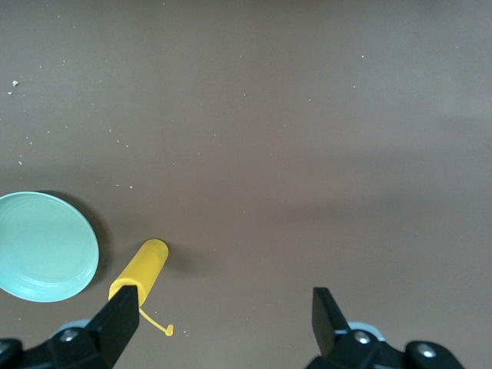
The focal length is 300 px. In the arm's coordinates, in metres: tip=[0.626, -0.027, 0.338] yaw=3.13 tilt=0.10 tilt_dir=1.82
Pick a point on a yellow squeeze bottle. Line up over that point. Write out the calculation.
Yellow squeeze bottle: pixel (141, 273)
Where the gripper would land: (234, 180)
Error right in the image ~ -0.131 m
Error up in the image ~ -0.109 m
Image right, in the arm's axes = (cos(yaw), sin(yaw)) = (cos(3.13), sin(3.13)) = (-1.000, 0.012)
Image up, in the arm's axes = (-sin(yaw), cos(yaw)) = (-0.012, -1.000)
Move = error right * image right + error up * image up = -0.131 * (-1.000, 0.012) + (-0.109) * (-0.012, -1.000) = (0.132, 0.107) m
Target = tip + move = (0.626, -0.027) + (0.132, 0.107) = (0.758, 0.080) m
Length of the move = sqrt(0.132**2 + 0.107**2) = 0.170 m
Lined up before moving (within 0.02 m)? 0.170 >= 0.02, so no
